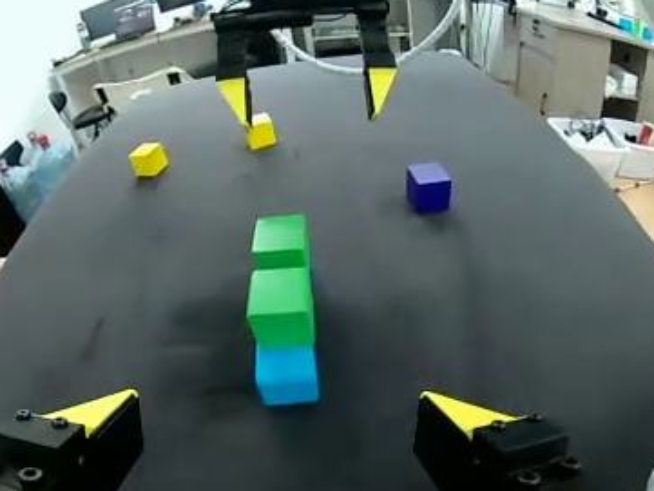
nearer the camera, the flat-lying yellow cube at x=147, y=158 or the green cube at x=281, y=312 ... green cube
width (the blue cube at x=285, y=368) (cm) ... 3.1
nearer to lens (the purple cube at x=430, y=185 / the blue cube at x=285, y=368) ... blue cube
